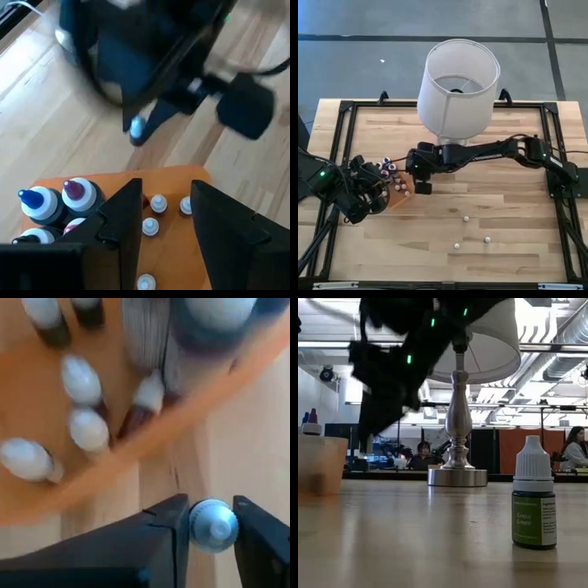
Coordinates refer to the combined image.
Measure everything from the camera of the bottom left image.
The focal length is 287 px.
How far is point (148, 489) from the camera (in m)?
0.161
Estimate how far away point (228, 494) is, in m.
0.167
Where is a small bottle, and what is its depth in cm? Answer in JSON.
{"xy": [212, 524], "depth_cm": 8.9}
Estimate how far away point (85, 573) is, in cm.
3.5
